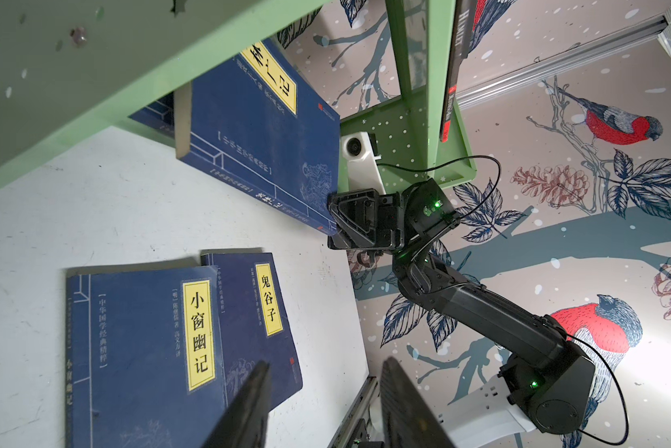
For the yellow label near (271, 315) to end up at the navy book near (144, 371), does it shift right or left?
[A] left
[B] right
[A] left
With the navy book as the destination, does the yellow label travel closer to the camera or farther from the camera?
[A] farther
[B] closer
[B] closer
